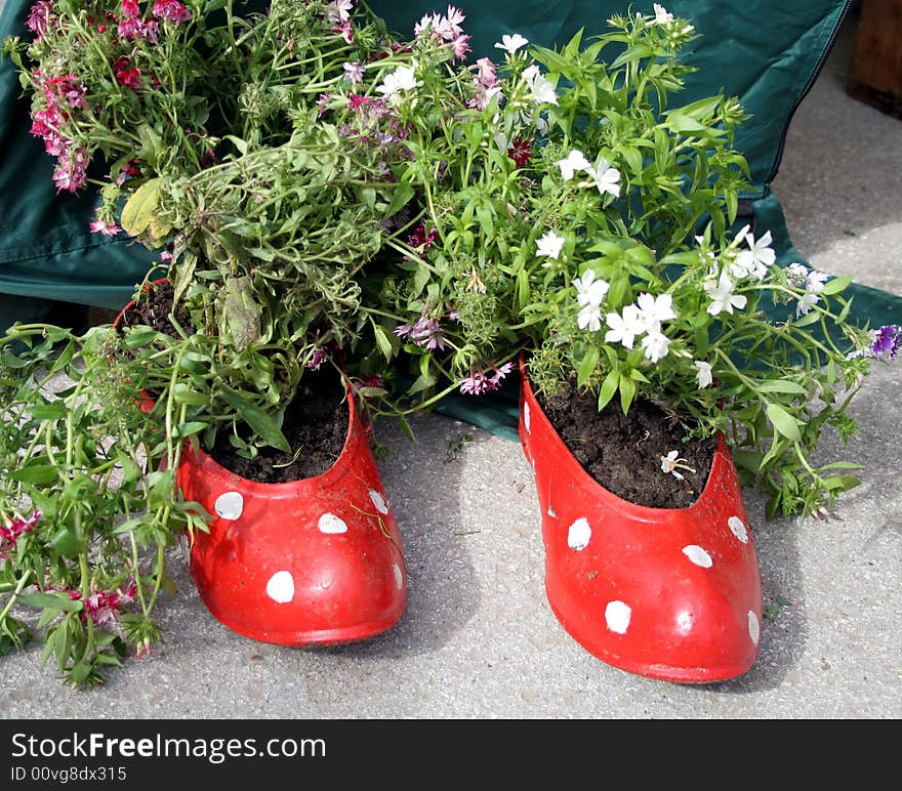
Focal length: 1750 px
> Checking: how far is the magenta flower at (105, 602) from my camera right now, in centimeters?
The camera is 81.6 cm from the magenta flower at (105, 602).
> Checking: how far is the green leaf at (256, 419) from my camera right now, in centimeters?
The camera is 85.6 cm from the green leaf at (256, 419).
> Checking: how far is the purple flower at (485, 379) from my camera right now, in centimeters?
The camera is 92.0 cm from the purple flower at (485, 379).
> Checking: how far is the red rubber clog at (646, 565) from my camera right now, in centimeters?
The camera is 82.3 cm from the red rubber clog at (646, 565).
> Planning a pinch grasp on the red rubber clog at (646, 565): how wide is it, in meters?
Somewhere near 0.110 m.
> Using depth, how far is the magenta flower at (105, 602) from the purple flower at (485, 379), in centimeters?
Just about 23.2 cm.
